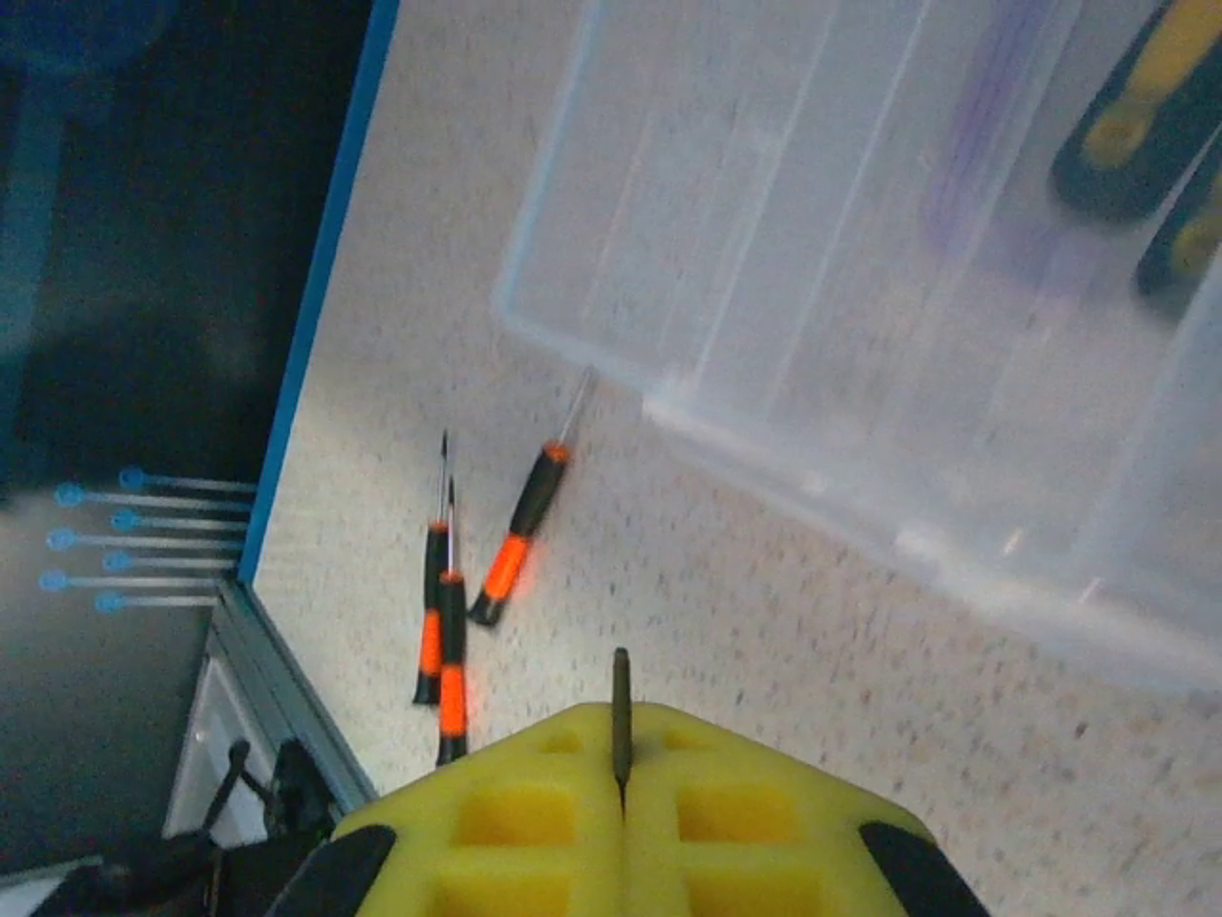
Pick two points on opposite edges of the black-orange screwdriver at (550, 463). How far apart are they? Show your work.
Real size ≈ 12.8 cm
Edges: (481, 623), (591, 372)
Size in pixels = √((591 - 481)² + (623 - 372)²) = 274 px
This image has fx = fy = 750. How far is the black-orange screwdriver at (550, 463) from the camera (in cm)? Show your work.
Distance = focal length · real size / size in pixels = 750 · 12.8 / 274 = 35.0 cm
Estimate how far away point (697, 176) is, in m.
0.298
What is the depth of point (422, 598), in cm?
41.3
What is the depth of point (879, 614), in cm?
22.4
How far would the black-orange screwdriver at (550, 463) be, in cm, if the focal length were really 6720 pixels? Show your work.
Distance = focal length · real size / size in pixels = 6720 · 12.8 / 274 = 313.9 cm
